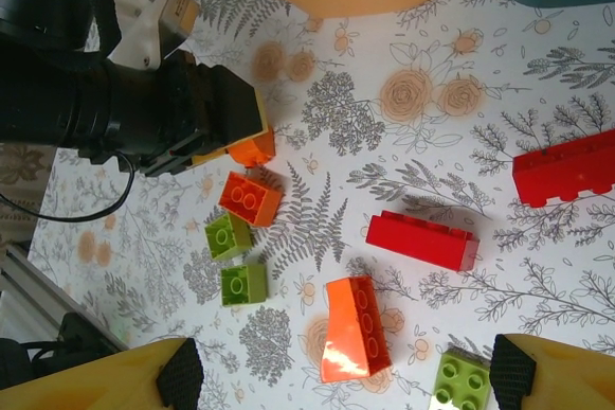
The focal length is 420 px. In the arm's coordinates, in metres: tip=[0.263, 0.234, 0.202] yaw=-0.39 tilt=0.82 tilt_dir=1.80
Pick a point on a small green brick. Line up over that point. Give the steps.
Small green brick: at (457, 407)
Spot straight below the gripper: (506, 305)
Gap right in the picture ~ -0.032 m
Gap up in the picture ~ -0.060 m
Picture right, in the arm's axes = (cos(yaw), sin(yaw)) = (cos(-0.39), sin(-0.39)) = (0.925, -0.380)
Picture up, in the arm's axes = (-sin(yaw), cos(yaw)) = (0.380, 0.925)
Move = gap right * picture right + gap up * picture up = -0.032 * (0.925, -0.380) + (-0.060) * (0.380, 0.925) = (-0.052, -0.043) m
Goal = tip + move = (0.263, 0.234) + (-0.052, -0.043) = (0.211, 0.191) m
Distance to move = sqrt((-0.052)**2 + (-0.043)**2) = 0.067 m
Lined up before the move (within 0.02 m)? 0.067 >= 0.02, so no
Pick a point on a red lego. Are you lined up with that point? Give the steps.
Red lego: at (598, 161)
Spot straight below the gripper: (506, 305)
Gap right in the picture ~ 0.057 m
Gap up in the picture ~ 0.073 m
Picture right, in the arm's axes = (cos(yaw), sin(yaw)) = (cos(-0.39), sin(-0.39)) = (0.925, -0.380)
Picture up, in the arm's axes = (-sin(yaw), cos(yaw)) = (0.380, 0.925)
Move = gap right * picture right + gap up * picture up = 0.057 * (0.925, -0.380) + 0.073 * (0.380, 0.925) = (0.080, 0.046) m
Goal = tip + move = (0.263, 0.234) + (0.080, 0.046) = (0.343, 0.280) m
Distance to move = sqrt(0.080**2 + 0.046**2) = 0.092 m
Lined up (within 0.02 m)? 0.092 >= 0.02, so no
